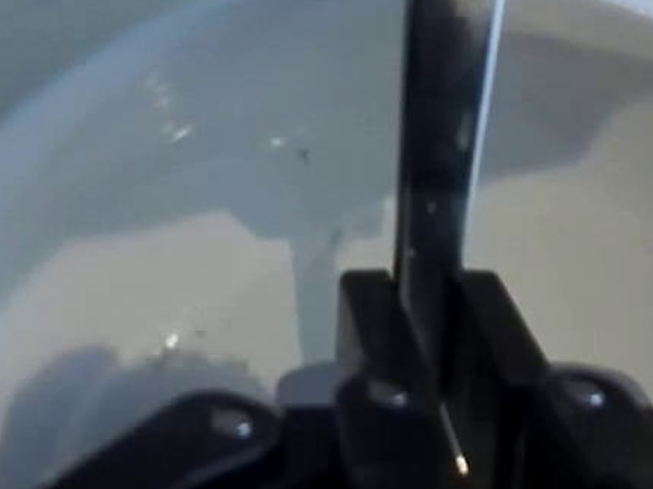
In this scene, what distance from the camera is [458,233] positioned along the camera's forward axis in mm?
169

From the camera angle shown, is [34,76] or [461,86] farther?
[34,76]

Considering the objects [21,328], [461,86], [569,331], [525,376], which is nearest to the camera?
[525,376]

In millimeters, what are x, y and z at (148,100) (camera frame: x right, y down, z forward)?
(-33, -27, 201)

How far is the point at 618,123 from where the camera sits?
0.699 feet

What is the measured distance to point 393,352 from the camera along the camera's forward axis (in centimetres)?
14.2

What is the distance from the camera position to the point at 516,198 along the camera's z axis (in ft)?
0.731

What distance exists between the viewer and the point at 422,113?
16.2cm

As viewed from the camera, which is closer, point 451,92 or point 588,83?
point 451,92

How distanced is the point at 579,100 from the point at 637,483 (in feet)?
0.386

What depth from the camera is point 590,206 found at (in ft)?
0.732

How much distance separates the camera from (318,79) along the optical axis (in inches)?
8.13

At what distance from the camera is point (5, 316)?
20.5 cm

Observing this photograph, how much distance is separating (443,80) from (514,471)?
0.183 feet

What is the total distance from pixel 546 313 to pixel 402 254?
0.067 meters

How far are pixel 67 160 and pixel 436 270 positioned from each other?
0.240 feet

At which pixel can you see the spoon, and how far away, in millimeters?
(452, 11), 156 millimeters

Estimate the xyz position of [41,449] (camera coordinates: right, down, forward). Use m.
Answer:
(-0.056, 0.040, 0.214)
